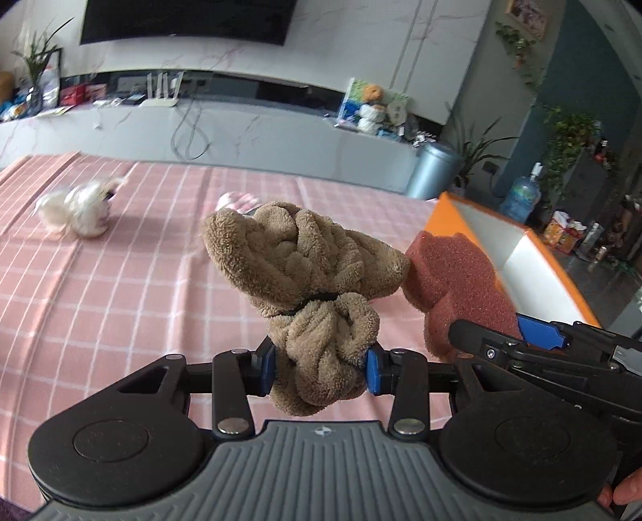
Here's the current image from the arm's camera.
Measure the spot at pixel x=284, y=110 to the spot at pixel x=310, y=108, straight line. (Unit: metres)

about 0.19m

I'd like the distance from the camera to the spot at pixel x=310, y=108. (Unit: metres)

about 1.60m

Compare the depth of the spot at pixel x=284, y=110 and the spot at pixel x=196, y=116. Which is farther?

the spot at pixel x=284, y=110

